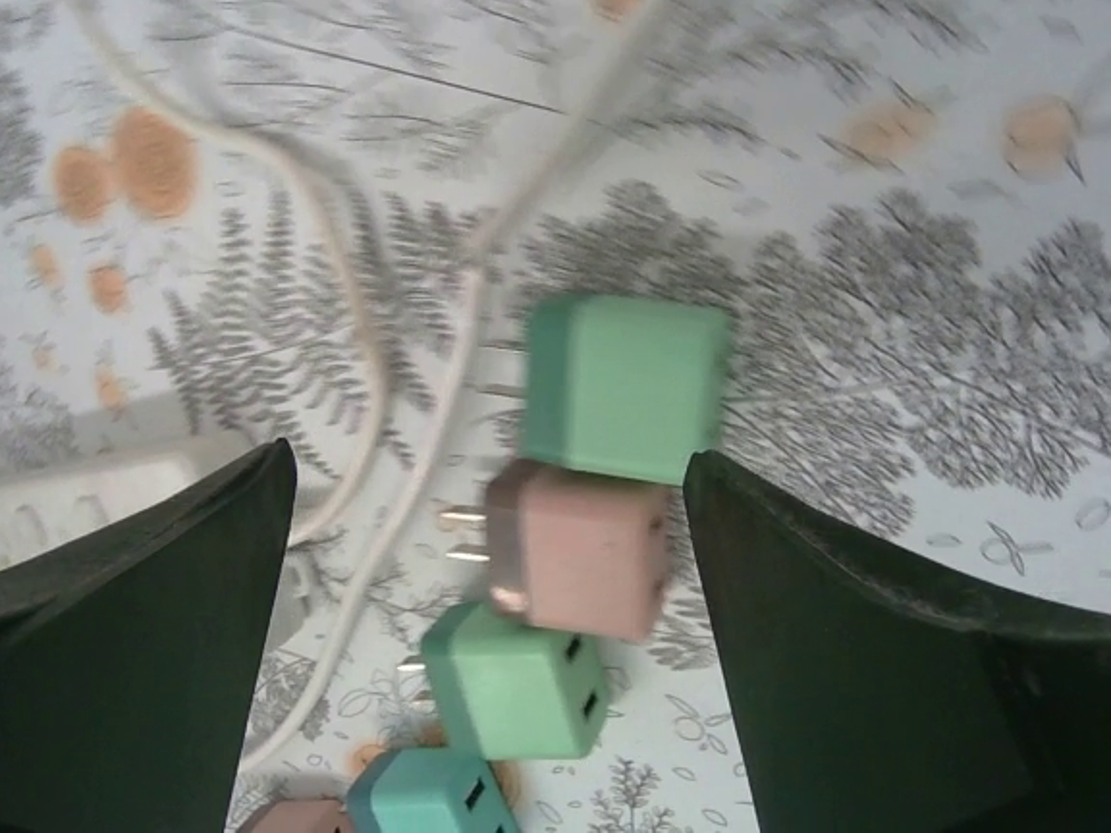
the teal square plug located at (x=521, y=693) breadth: 6 centimetres
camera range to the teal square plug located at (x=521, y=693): 21 centimetres
